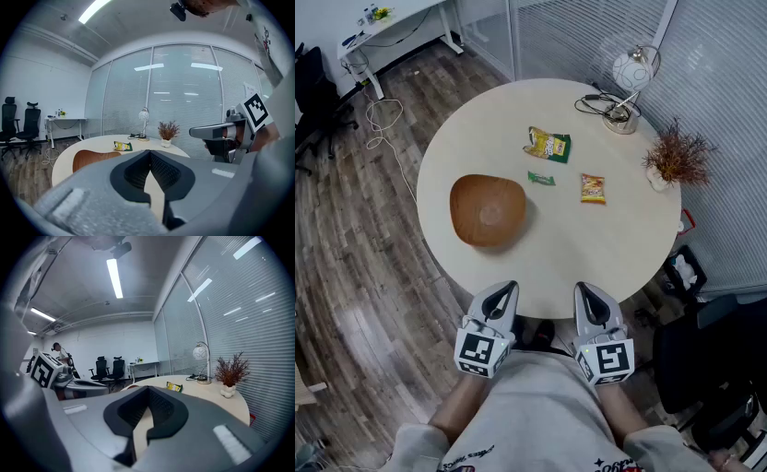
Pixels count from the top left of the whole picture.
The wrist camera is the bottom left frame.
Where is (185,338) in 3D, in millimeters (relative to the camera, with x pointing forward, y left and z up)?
(1071, -611, 238)

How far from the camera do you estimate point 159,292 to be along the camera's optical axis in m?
1.768

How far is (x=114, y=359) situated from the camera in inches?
105.07

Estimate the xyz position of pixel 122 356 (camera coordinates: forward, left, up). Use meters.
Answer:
(2.736, 1.077, -0.170)

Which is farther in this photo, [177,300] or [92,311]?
[92,311]

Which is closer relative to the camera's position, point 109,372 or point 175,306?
point 175,306

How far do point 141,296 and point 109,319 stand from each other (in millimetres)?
1695

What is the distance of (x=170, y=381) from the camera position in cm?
74.4

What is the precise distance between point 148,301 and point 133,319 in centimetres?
101.1

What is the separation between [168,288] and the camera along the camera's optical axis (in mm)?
1240

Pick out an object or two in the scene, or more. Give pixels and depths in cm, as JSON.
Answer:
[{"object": "snack packet", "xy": [174, 386], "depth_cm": 57.0}]

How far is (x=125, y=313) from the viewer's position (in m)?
2.459

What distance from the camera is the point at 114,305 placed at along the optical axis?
2.254m

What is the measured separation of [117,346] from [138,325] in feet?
4.227

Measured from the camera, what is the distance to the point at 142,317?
2973mm

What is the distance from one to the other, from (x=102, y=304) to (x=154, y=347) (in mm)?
2640

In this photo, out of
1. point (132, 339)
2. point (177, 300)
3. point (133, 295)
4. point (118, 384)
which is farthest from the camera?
point (132, 339)

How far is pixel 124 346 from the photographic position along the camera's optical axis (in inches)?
109.70
